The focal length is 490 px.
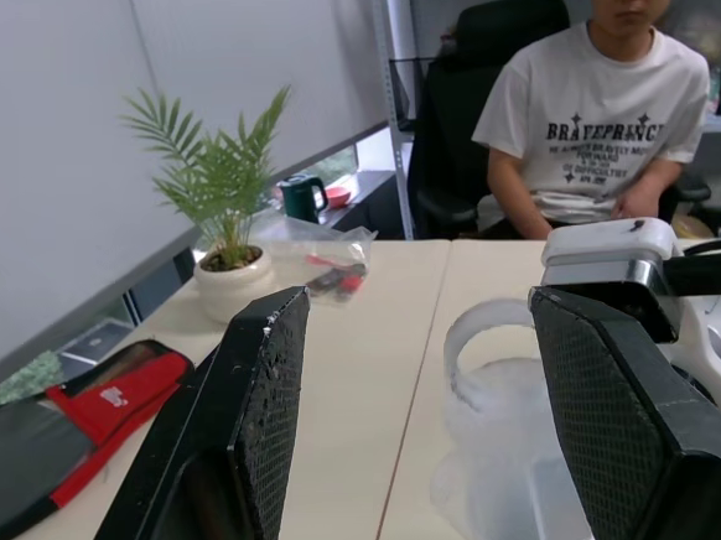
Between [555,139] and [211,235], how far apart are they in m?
0.855

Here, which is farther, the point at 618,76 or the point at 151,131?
the point at 618,76

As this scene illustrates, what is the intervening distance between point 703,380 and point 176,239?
2.924ft

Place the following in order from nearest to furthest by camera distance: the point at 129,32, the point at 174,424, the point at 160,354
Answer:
the point at 174,424, the point at 160,354, the point at 129,32

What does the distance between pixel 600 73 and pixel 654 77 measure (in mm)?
117

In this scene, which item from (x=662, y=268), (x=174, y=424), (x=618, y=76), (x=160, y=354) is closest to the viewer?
(x=174, y=424)

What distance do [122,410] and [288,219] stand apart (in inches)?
14.41

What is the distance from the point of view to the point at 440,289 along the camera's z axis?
24.83 inches

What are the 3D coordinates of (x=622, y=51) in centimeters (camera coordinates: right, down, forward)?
(56.0, -46.9, 102.3)

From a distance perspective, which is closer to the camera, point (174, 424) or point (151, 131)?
point (174, 424)

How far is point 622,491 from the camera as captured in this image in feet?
0.219

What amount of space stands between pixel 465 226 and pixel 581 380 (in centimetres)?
114.3

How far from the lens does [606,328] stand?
0.075 m

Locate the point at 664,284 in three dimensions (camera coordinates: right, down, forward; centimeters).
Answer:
(10.1, 0.5, 15.9)

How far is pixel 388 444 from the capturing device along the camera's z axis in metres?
0.413

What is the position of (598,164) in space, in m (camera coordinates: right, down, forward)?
(0.551, -0.245, 1.113)

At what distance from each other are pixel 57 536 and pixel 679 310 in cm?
43.5

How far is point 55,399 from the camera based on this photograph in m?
0.481

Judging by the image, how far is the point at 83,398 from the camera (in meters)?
0.477

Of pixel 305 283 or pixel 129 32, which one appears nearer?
pixel 305 283

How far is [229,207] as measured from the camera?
0.562 m

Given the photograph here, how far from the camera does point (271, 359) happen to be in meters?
0.076

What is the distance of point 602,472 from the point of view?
0.072 metres
